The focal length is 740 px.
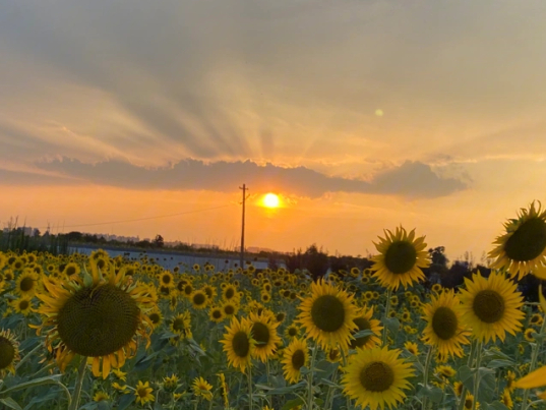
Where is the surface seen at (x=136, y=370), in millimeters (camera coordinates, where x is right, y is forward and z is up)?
(-1409, 7929, -1724)

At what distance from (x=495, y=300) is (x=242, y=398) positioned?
10.2ft

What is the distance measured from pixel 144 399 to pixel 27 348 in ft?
4.05

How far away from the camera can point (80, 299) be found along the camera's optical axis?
11.4ft

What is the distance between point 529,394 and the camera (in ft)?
21.9

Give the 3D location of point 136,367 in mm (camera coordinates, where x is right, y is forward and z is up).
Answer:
(-1331, 7486, -1598)

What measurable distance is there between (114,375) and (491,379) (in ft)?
11.2

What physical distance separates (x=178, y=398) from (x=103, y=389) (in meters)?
0.80

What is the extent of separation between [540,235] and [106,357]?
121 inches

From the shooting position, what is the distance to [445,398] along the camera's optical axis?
6.55 m

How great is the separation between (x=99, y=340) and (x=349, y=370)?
1935mm

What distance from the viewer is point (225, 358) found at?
30.2ft

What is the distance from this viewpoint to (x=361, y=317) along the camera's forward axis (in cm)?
581

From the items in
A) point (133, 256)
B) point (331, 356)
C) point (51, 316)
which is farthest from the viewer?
point (133, 256)

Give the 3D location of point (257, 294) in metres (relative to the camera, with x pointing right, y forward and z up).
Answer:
(-0.30, 15.78, -1.88)

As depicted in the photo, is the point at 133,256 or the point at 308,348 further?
the point at 133,256

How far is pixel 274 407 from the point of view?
7273 millimetres

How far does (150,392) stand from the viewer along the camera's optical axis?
6975 mm

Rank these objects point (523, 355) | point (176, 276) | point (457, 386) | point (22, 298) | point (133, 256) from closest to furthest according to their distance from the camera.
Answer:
point (457, 386)
point (22, 298)
point (523, 355)
point (176, 276)
point (133, 256)

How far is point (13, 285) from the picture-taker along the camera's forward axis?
10.7 meters

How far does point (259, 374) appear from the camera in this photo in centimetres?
812

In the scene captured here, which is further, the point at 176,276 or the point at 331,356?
the point at 176,276

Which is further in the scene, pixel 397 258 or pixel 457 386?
pixel 397 258
